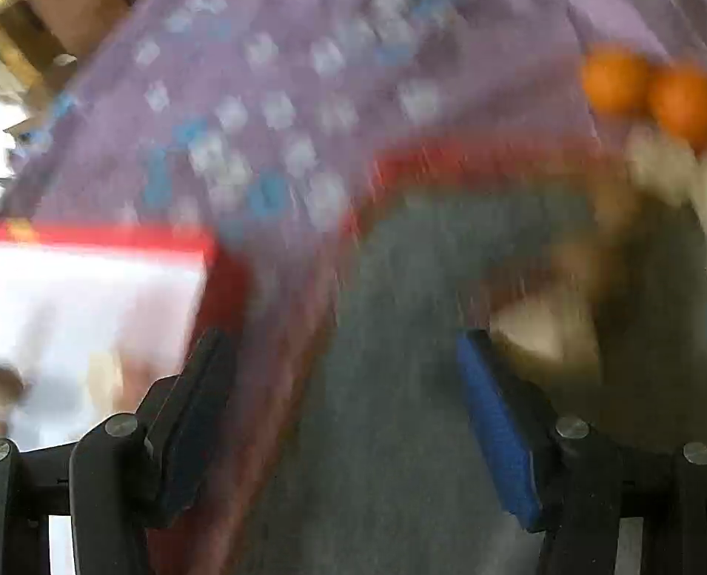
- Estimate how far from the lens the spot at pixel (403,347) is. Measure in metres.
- Roughly 0.143 m.
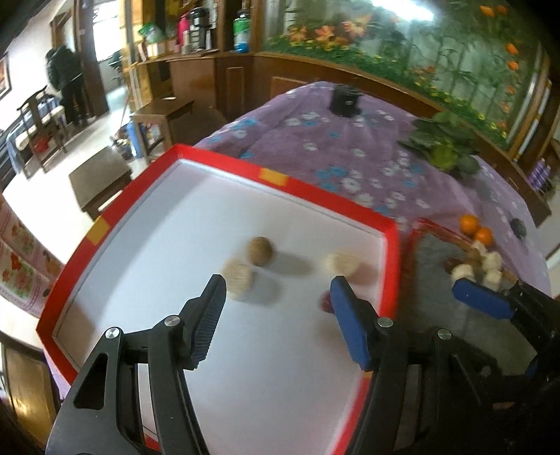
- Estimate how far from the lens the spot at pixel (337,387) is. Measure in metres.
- Roughly 0.122 m.
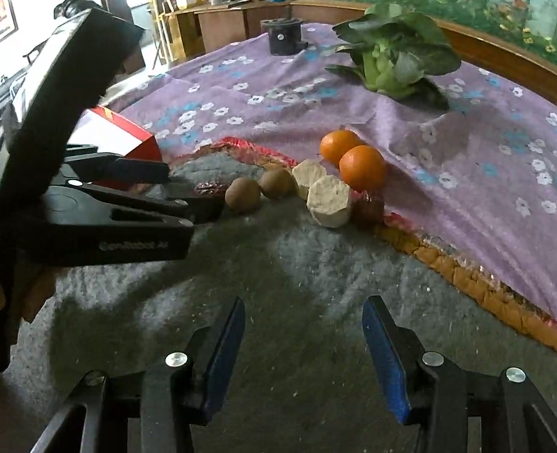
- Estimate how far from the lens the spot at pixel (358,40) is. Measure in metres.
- Roughly 0.305 m.
